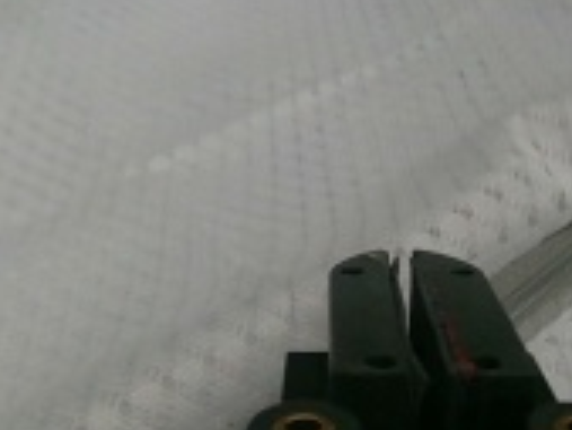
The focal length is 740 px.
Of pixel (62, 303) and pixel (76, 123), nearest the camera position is pixel (62, 303).
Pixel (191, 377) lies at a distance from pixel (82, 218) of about 0.086 metres.
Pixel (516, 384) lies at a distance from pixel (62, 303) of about 0.114 metres.
